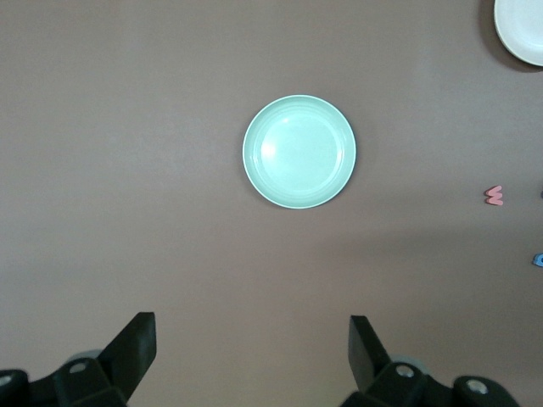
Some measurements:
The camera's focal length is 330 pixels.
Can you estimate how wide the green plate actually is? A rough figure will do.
Around 20 centimetres

